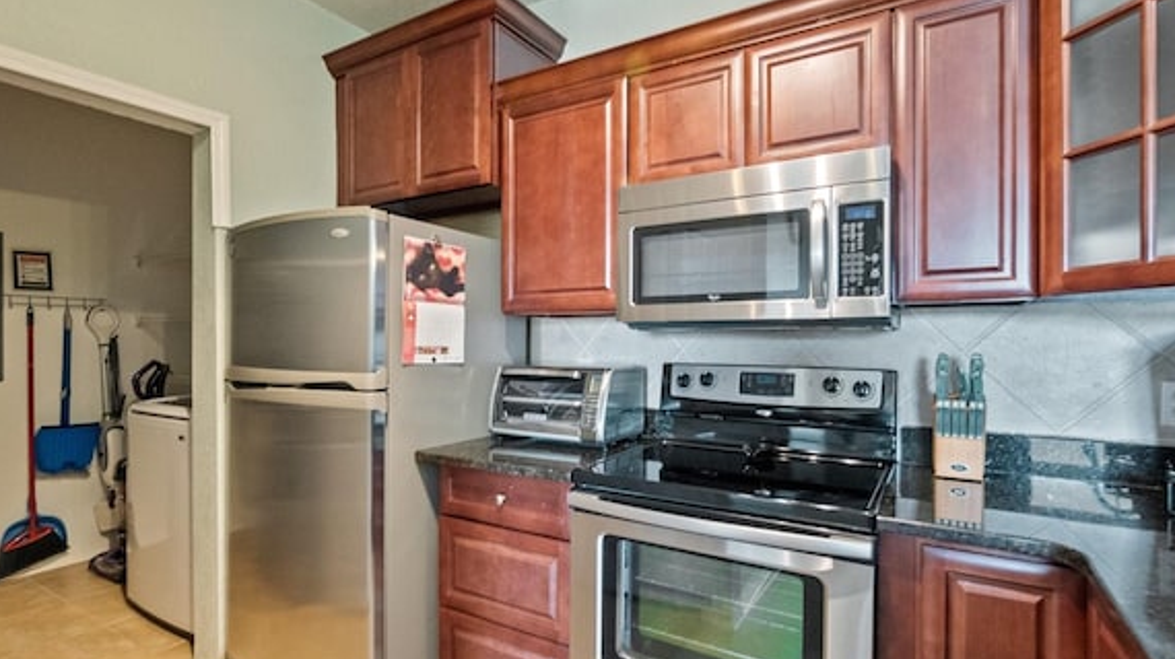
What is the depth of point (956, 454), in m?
1.50
